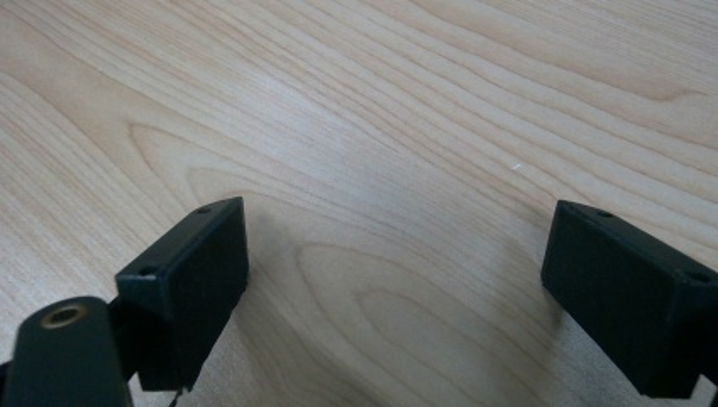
Q1. distance camera the point at (493, 190)
A1. 4.5 inches

Q2. does the point at (630, 48) sit closer to the lens than the point at (656, 182) does
A2. no

Q3. Measure how far the point at (656, 182) and the point at (485, 321) are from each other.
A3. 2.9 inches

Q4. The point at (485, 321) is how far from the camera?
A4. 3.8 inches

Q5. Determine whether the point at (356, 243) is positioned farther from the camera than the point at (332, 104).
A5. no

Q6. is the camera less than 2 inches away from the point at (517, 304)
A6. no

